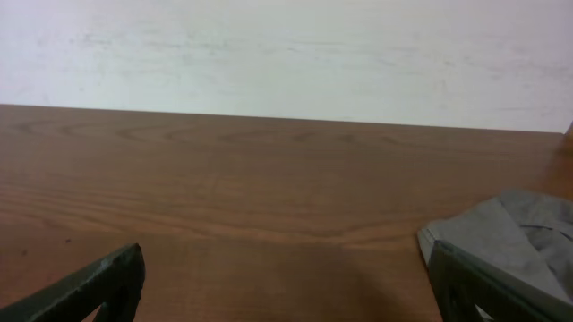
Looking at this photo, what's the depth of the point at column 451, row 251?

Roughly 8.4 cm.

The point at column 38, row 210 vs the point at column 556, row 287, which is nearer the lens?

The point at column 556, row 287.

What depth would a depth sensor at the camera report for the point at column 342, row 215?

Roughly 36.1 cm.

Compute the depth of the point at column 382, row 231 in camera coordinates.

Roughly 34.1 cm.

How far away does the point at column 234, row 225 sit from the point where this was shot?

Roughly 34.0 cm.

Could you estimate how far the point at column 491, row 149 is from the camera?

Roughly 52.3 cm.

